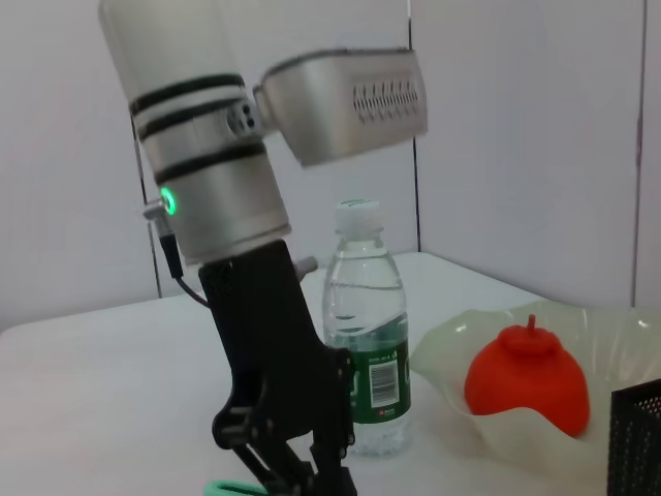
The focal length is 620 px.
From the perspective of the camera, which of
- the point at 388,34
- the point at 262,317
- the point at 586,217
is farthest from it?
the point at 388,34

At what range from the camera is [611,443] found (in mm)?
285

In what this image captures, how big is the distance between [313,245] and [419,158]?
20.6 centimetres

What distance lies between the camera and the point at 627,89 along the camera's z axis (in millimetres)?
599

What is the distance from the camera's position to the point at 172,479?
1.419ft

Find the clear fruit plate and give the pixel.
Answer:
(486, 433)

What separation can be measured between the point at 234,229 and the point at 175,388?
35.0 centimetres

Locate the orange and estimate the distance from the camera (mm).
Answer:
(528, 376), 439 mm

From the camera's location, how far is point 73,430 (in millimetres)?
509

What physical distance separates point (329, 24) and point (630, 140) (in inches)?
16.90

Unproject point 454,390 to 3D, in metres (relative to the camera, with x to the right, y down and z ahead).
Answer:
(0.090, 0.107, 0.480)

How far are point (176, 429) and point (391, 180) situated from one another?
545mm

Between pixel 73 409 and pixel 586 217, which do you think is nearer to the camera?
pixel 73 409

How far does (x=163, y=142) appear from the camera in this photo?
262 millimetres

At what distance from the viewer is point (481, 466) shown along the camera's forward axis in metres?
0.422

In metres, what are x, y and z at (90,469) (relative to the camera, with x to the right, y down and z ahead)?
(-0.177, 0.158, 0.453)

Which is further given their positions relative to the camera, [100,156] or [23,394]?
[100,156]

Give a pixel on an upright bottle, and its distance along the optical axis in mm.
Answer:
[365,331], 416 mm

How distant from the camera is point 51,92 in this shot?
74.8 centimetres

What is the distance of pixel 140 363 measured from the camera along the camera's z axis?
0.633m
